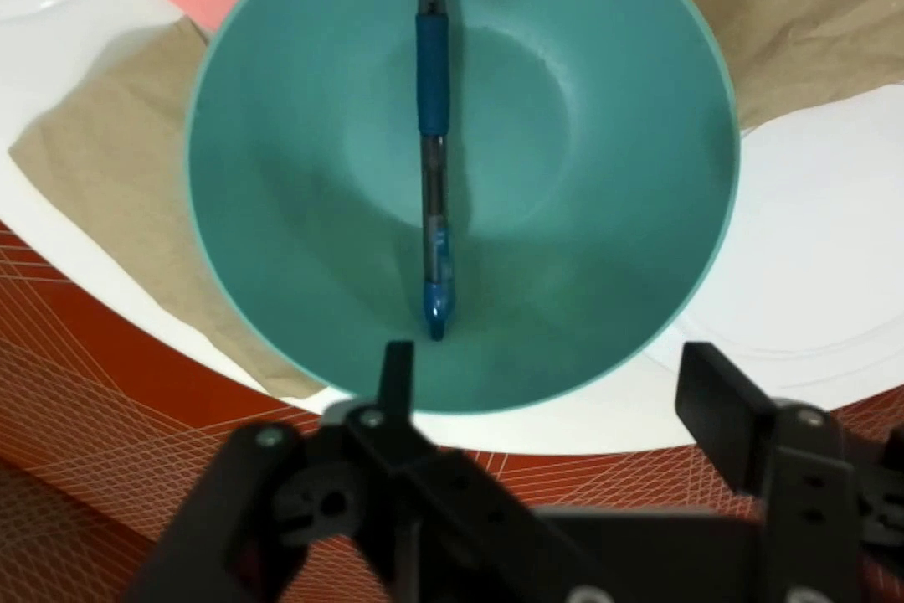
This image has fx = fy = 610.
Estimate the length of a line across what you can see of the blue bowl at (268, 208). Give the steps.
True size ~ 16.6 cm
Opposite edges: (192, 206), (732, 206)
Apparent size = 732 - 192 = 540 px
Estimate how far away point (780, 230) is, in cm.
26.8
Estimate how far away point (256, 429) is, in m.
0.112
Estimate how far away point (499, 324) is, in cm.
26.0
